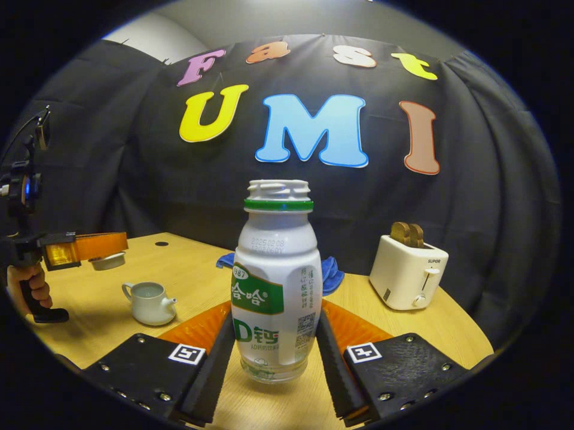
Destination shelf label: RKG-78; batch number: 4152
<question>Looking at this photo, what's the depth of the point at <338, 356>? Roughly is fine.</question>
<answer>around 6 centimetres</answer>
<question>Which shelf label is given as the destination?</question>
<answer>RKG-78</answer>
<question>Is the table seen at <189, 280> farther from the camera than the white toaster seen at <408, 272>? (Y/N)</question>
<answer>Y</answer>
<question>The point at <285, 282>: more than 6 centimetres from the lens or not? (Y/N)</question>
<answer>Y</answer>
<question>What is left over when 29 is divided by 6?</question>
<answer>5 is left over.</answer>
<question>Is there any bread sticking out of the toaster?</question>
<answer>Yes, there is.</answer>
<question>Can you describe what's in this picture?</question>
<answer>A gripper holds a white plastic bottle above a wooden table, with a toaster and a small pale pot nearby and colourful letters on a black curtain behind.</answer>
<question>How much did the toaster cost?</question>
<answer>The photo doesn't show its price, so I can't tell.</answer>
